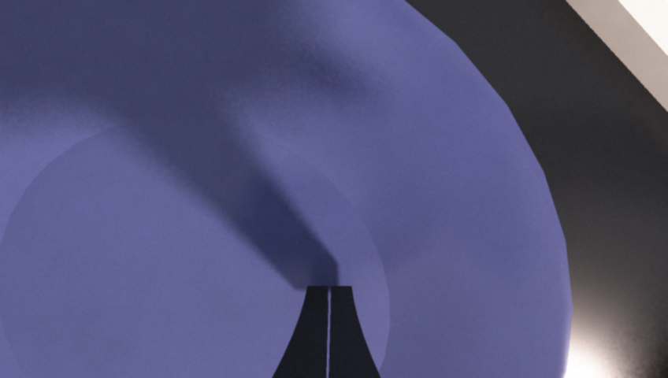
1. In the robot's wrist image, does the tool tip move up or down to aim at the plate near (264, 193)?
A) up
B) down
A) up
2. How far am I from the spot at pixel (150, 242), measured at the fingertips?
A) 10.5 cm
B) 6.2 cm
B) 6.2 cm
3. fingertips to the plate near (264, 193), forward component along the approach axis only (cm)?
0.6 cm.
4. How much approach distance remains between the fingertips and the spot at pixel (643, 283) (cm)?
0.6 cm.
5. The plate near (264, 193) sits on which side of the fingers, left or right?
A) right
B) left
B) left
6. The gripper tips — how far from the spot at pixel (184, 304)?
A) 3.1 cm
B) 5.0 cm
C) 1.9 cm
B) 5.0 cm
7. Which way should you move, and how far in each direction, so you point directly at the spot at pixel (643, 283)?
A) right 10.6 cm, up 0.2 cm
B) left 10.6 cm, up 0.2 cm
A) right 10.6 cm, up 0.2 cm
